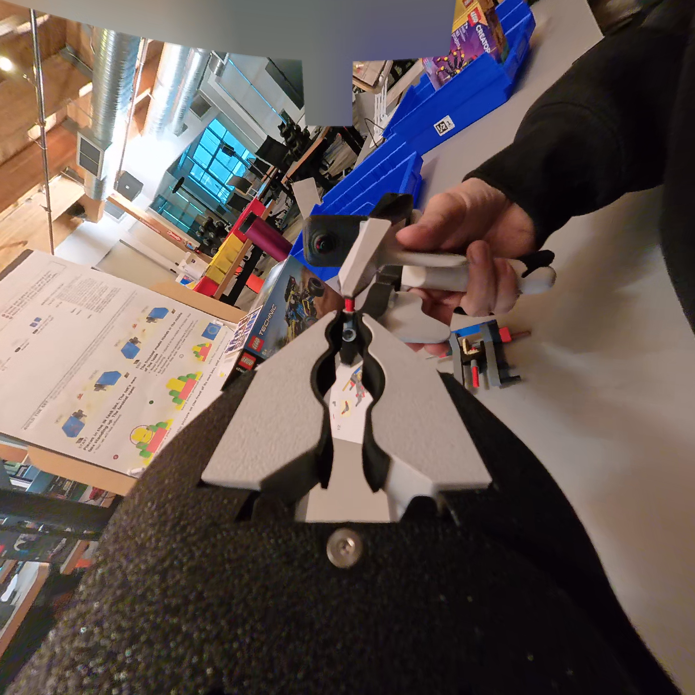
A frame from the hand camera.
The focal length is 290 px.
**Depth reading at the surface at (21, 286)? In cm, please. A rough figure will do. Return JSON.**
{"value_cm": 50}

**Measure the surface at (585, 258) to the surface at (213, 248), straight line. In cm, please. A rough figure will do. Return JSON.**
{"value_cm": 270}

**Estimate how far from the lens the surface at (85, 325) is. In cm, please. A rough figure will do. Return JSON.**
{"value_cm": 49}

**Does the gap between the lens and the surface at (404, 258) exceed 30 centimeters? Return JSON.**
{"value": false}

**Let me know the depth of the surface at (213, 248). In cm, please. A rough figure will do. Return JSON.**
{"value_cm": 248}

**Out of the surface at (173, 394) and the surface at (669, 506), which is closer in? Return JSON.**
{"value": "surface at (669, 506)"}

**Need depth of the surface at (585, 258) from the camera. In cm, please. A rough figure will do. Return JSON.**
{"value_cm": 28}

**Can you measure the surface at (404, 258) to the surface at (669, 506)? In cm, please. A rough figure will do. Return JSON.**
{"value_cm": 21}

